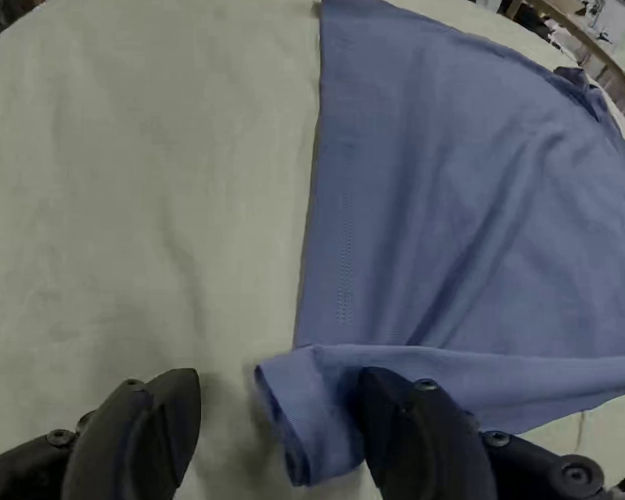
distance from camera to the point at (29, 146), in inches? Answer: Its depth is about 4.8 in.
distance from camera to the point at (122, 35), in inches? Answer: Its depth is about 7.5 in.
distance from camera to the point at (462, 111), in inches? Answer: Its depth is about 8.0 in.
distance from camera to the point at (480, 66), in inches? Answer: Its depth is about 9.8 in.
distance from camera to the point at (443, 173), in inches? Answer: Its depth is about 7.8 in.
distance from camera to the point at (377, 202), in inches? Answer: Its depth is about 7.1 in.
